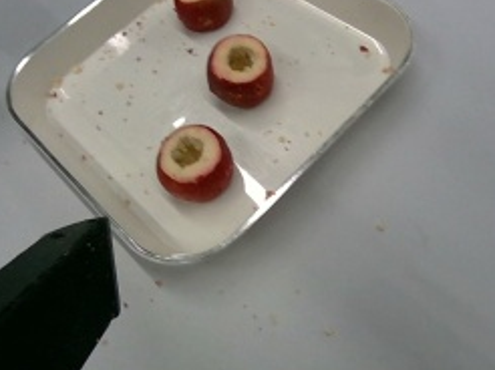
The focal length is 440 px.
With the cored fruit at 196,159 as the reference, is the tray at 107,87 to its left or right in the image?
left
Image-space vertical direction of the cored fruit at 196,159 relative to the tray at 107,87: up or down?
down
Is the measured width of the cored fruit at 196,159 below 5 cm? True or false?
true
